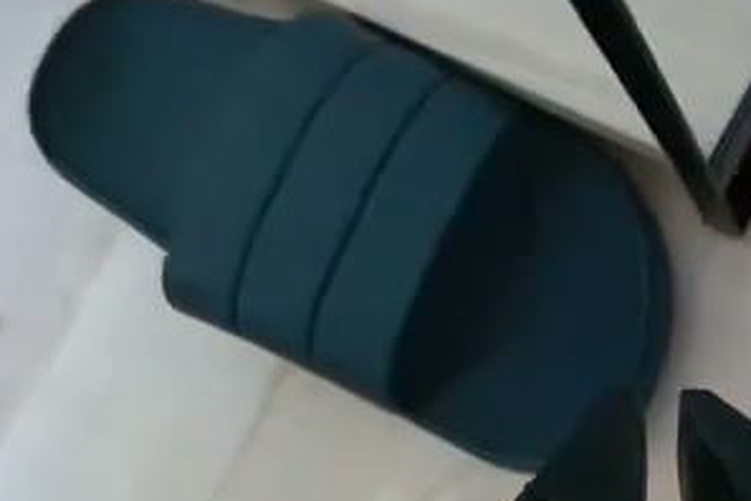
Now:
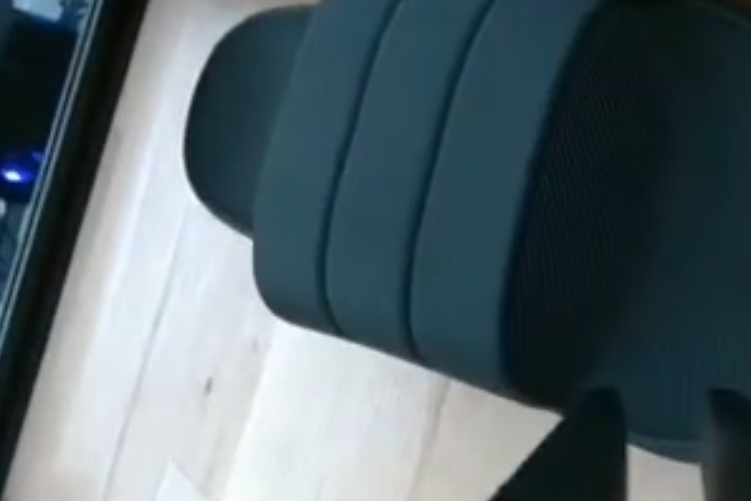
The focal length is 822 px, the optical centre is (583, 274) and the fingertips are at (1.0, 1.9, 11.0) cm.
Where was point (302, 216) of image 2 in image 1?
[224, 234]
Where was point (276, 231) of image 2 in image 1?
[196, 238]
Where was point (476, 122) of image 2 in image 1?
[397, 199]
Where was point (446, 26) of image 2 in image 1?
[384, 117]
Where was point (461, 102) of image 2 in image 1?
[384, 184]
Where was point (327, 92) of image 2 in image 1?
[261, 135]
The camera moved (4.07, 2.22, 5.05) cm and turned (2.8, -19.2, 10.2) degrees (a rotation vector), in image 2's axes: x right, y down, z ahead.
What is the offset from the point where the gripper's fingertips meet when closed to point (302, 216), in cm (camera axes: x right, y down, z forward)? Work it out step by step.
Match in image 1: (224, 234)
Lens distortion: small
With the camera's turn undone = (224, 234) rotated by (-2.8, 19.2, -10.2) degrees = (521, 312)
Parallax in x = 521 − 302 = 219 px
Pixels from centre = 521 − 583 = -62 px
Depth = (focal length × move right − pixels from centre × move ahead) ÷ parallax = (822 × 4.07 − (-62) × 5.05) ÷ 219 = (3345.54 − (-313.1)) ÷ 219 = 3658.64 ÷ 219 = 16.7 cm
Right of the camera = (x − centre x) × depth ÷ focal length = (302 − 583) × 16.7 ÷ 822 = -5.7 cm
Down from the camera = (y − centre y) × depth ÷ focal length = (216 − 274) × 16.7 ÷ 822 = -1.2 cm
From the fingertips = (right, down, depth) − fingertips = (-5.7, -1.2, 16.7) − (1.0, 1.9, 11.0) = (-6.7, -3.1, 5.7) cm
Between the fingers? no
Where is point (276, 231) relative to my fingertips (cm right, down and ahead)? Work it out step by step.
Match in image 1: (196, 238)
Lens distortion: small
With the camera's turn undone = (196, 238) rotated by (-2.8, 19.2, -10.2) degrees = (498, 319)
Parallax in x = 498 − 276 = 222 px
Pixels from centre = 498 − 583 = -85 px
Depth = (focal length × move right − pixels from centre × move ahead) ÷ parallax = (822 × 4.07 − (-85) × 5.05) ÷ 222 = (3345.54 − (-429.25)) ÷ 222 = 3774.79 ÷ 222 = 17.0 cm
Right of the camera = (x − centre x) × depth ÷ focal length = (276 − 583) × 17.0 ÷ 822 = -6.3 cm
Down from the camera = (y − centre y) × depth ÷ focal length = (231 − 274) × 17.0 ÷ 822 = -0.9 cm
From the fingertips = (right, down, depth) − fingertips = (-6.3, -0.9, 17.0) − (1.0, 1.9, 11.0) = (-7.3, -2.8, 6.0) cm
Between the fingers? no
